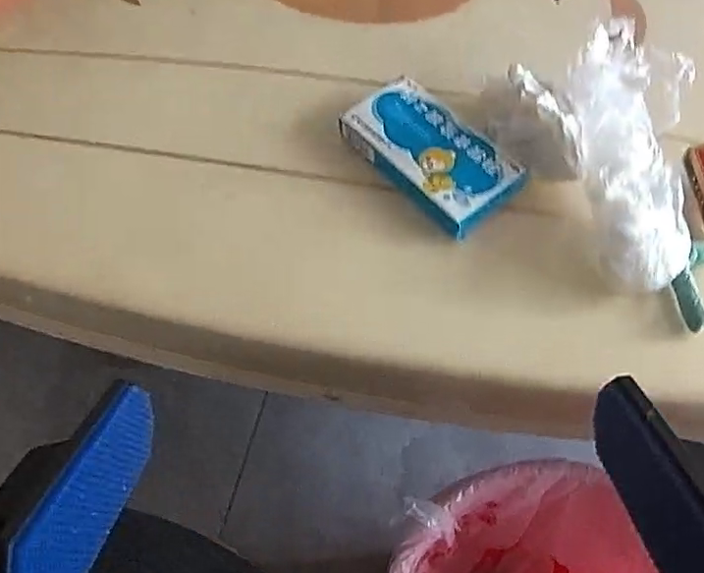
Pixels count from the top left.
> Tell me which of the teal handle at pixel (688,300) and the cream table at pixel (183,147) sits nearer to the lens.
the teal handle
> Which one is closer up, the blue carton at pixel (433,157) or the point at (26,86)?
the blue carton at pixel (433,157)
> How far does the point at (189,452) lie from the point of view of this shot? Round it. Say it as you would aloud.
seventy-five centimetres
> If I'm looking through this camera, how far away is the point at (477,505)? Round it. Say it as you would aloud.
fifty-one centimetres
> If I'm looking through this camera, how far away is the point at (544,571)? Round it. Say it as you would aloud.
sixty-one centimetres
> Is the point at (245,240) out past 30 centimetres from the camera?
yes
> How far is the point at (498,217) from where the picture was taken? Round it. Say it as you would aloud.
thirty-seven centimetres
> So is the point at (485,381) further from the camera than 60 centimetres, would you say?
no
